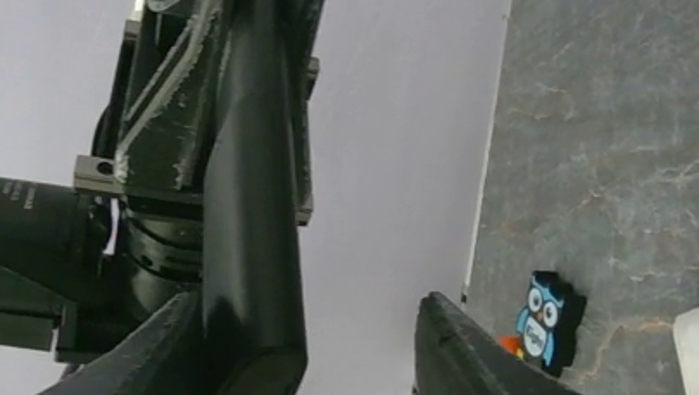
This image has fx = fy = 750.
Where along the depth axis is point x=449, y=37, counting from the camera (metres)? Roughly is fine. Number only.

0.74

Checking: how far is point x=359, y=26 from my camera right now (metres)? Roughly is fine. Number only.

0.71

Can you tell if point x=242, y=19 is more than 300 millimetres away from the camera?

No.

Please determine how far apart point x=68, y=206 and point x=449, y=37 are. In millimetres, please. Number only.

504

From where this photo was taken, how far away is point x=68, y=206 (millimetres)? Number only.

312

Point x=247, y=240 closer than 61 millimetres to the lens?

No.

